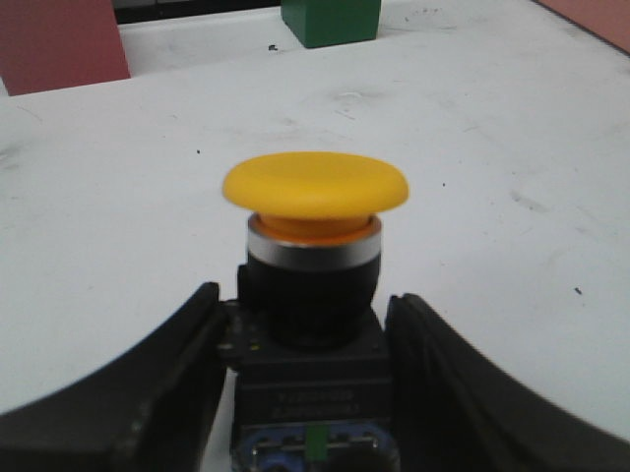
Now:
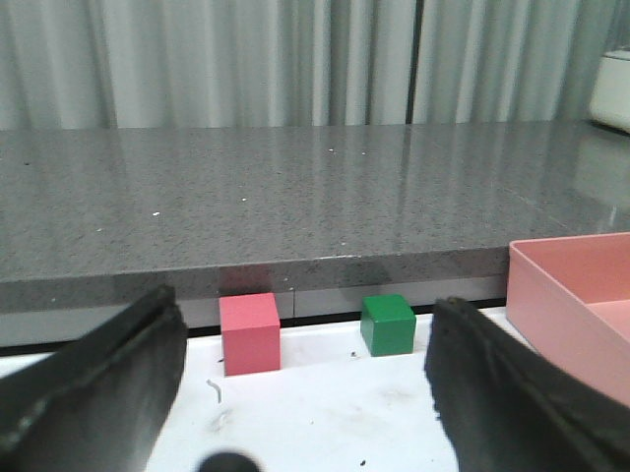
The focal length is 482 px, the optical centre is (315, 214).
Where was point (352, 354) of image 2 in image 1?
[272, 48]
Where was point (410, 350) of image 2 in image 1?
[373, 36]
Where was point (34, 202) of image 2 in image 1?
out of view
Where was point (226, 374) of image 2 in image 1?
[13, 88]
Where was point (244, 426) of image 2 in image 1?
[50, 169]
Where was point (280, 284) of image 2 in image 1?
out of view
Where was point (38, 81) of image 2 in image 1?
out of view
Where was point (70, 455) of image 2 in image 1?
on the gripper
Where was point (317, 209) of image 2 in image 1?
out of view
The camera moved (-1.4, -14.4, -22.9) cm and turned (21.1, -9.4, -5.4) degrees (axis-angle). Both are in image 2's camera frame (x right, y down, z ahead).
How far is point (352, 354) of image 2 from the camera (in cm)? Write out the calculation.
In image 1: (272, 48)
Lens distortion: small
Corrected for the turn = (272, 48) rotated by (-21.1, 9.4, 5.4) degrees = (359, 232)
Disparity in y = 232 - 354 = -122 px
Pixels from centre = 232 - 214 = 18 px
Depth = (focal length × move down - pixels from centre × move ahead) / disparity = (482 × (-14.4) - 18 × (-22.9)) / (-122) = (-6940.8 - (-412.2)) / (-122) = -6528.6 / (-122) = 53.5 cm
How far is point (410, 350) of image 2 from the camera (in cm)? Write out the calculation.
In image 1: (373, 36)
Lens distortion: small
Corrected for the turn = (373, 36) rotated by (-21.1, 9.4, 5.4) degrees = (458, 228)
Disparity in y = 228 - 350 = -122 px
Pixels from centre = 228 - 214 = 14 px
Depth = (focal length × move down - pixels from centre × move ahead) / disparity = (482 × (-14.4) - 14 × (-22.9)) / (-122) = (-6940.8 - (-320.6)) / (-122) = -6620.2 / (-122) = 54.3 cm
